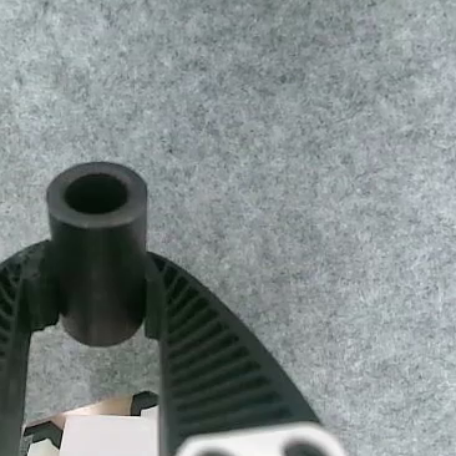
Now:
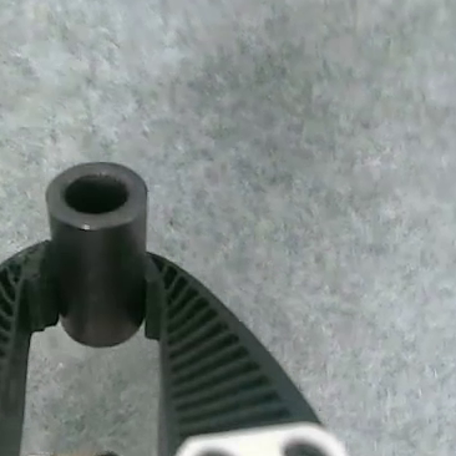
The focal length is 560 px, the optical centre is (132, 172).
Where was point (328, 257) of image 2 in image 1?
[357, 155]
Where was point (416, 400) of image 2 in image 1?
out of view
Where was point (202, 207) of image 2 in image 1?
[202, 126]
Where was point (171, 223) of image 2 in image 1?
[170, 151]
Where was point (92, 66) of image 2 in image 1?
out of view
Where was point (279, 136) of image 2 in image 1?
[283, 26]
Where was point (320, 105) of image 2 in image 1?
out of view
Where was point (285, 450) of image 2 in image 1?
on the gripper
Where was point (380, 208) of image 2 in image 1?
[415, 89]
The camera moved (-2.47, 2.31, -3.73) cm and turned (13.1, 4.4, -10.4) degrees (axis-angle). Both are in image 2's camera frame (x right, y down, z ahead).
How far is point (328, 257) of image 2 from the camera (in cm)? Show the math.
Same point in image 1: (357, 155)
Lens distortion: small
With the camera's turn undone = (357, 155) rotated by (-13.1, -4.4, 10.4) degrees = (302, 320)
Disparity in y = 320 - 257 = 63 px
Pixels from centre = 320 - 172 = 148 px
Depth = (focal length × move down - pixels from centre × move ahead) / disparity = (560 × 2.31 - 148 × (-3.73)) / 63 = (1293.6 - (-552.04)) / 63 = 1845.64 / 63 = 29.3 cm
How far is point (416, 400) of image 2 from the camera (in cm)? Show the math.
Same point in image 1: out of view, so can't triangulate
Estimated depth ≈ 28.4 cm
